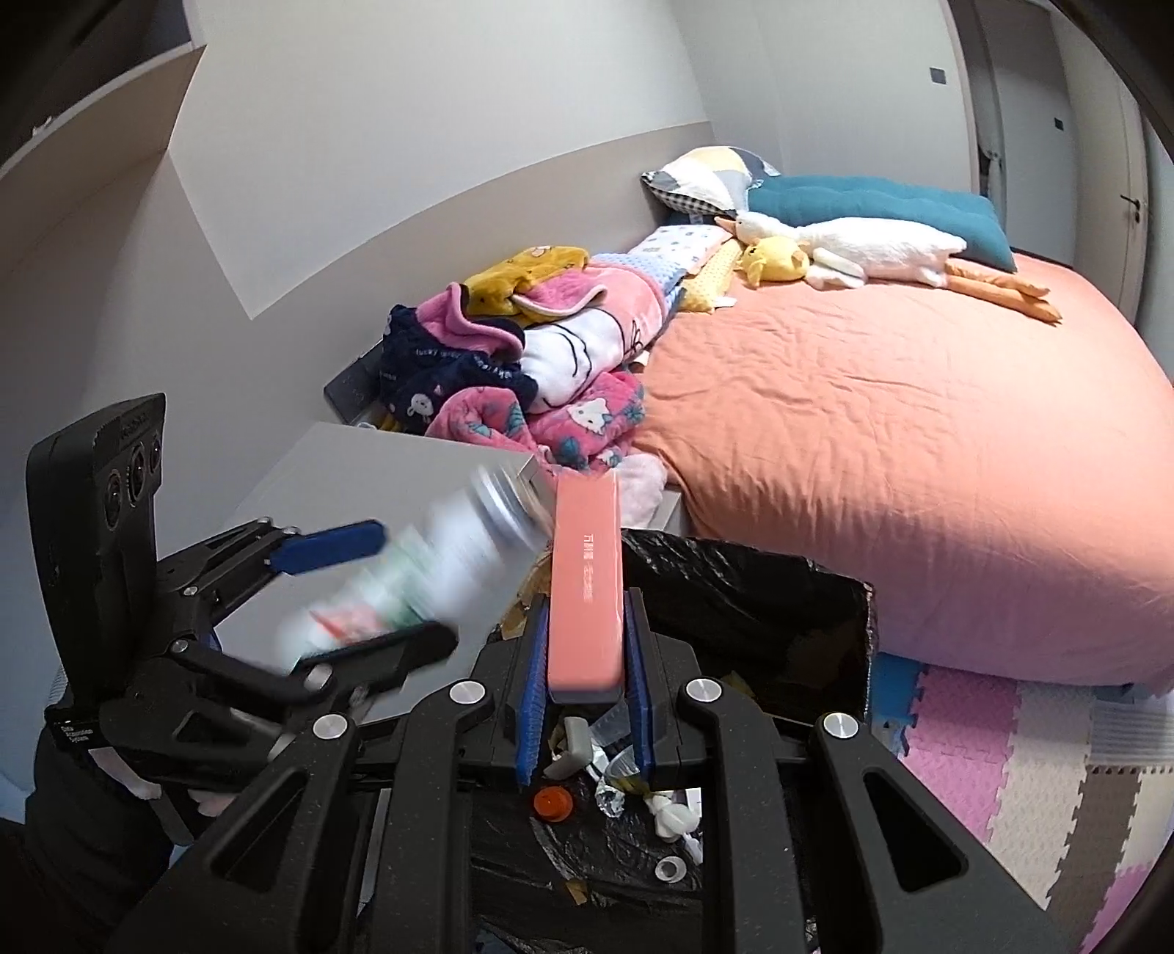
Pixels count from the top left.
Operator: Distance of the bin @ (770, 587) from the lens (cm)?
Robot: 37cm.
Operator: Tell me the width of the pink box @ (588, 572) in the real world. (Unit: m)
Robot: 0.02m.
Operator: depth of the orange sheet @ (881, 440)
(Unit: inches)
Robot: 26in.
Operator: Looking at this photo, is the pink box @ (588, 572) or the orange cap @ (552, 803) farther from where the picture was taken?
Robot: The orange cap.
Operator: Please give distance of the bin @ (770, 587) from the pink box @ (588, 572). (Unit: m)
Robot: 0.30m.
